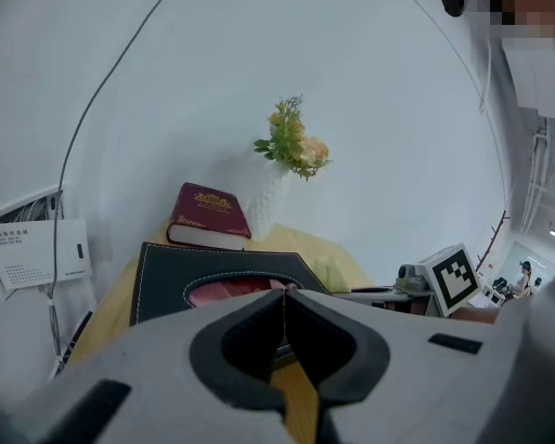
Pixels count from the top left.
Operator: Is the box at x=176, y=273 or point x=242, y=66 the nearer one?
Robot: the box at x=176, y=273
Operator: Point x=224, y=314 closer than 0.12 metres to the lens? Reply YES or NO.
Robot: YES
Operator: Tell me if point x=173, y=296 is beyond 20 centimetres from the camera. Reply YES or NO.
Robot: NO
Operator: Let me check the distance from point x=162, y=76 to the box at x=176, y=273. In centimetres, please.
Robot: 56 centimetres
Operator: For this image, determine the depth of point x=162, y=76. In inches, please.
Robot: 12 inches
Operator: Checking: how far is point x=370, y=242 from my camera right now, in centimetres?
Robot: 70 centimetres
